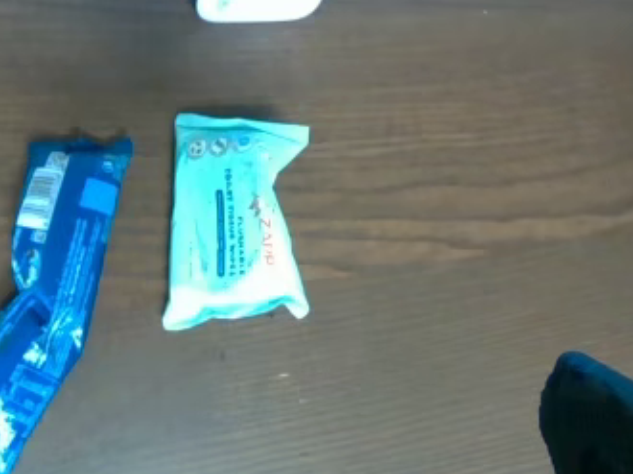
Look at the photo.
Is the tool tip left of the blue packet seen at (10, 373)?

no

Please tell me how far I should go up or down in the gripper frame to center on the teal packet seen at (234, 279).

down 13 centimeters

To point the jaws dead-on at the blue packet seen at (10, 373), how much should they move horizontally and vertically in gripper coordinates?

left 11 centimeters and down 15 centimeters

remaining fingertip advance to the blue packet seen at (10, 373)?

approximately 16 centimeters

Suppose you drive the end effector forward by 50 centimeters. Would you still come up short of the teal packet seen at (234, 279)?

no

